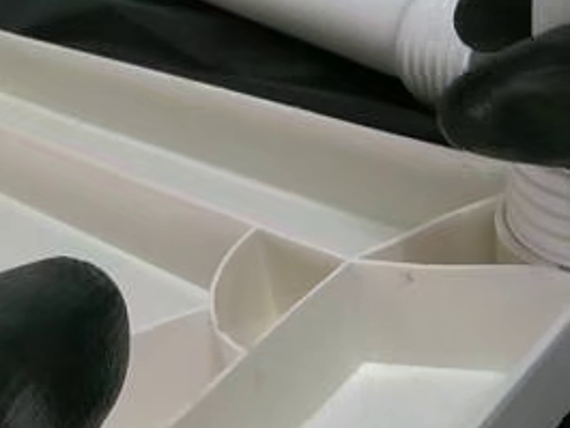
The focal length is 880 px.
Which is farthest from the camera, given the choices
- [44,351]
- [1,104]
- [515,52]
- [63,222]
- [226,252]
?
[1,104]

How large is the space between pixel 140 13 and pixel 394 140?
8.51 inches

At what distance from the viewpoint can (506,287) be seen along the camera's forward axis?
0.186m

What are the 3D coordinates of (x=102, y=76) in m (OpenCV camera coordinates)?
(-0.065, -0.049, 0.318)

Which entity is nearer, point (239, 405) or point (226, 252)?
point (239, 405)

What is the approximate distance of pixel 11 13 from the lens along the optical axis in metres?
0.435

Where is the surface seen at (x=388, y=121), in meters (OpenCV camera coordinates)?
(0.035, -0.031, 0.298)

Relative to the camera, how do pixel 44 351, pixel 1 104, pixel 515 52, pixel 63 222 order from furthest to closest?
pixel 1 104 → pixel 63 222 → pixel 515 52 → pixel 44 351

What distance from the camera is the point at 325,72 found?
1.129 ft

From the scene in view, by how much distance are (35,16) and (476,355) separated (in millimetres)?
315

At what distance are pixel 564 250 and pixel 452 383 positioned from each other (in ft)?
0.123

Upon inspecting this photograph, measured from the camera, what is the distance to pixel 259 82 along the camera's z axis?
33.5cm

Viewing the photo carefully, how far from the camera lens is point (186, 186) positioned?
10.86 inches

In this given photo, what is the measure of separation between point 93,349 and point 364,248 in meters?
0.147

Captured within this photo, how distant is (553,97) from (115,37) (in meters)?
0.276

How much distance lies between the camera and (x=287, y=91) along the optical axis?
326 mm

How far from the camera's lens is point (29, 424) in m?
0.075

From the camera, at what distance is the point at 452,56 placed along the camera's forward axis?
0.952 ft

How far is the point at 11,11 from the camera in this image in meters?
0.435

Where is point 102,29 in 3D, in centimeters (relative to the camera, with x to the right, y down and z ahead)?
(-8.3, -8.4, 40.5)

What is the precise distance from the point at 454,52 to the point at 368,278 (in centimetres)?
12.2

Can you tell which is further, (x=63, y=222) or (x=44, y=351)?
(x=63, y=222)
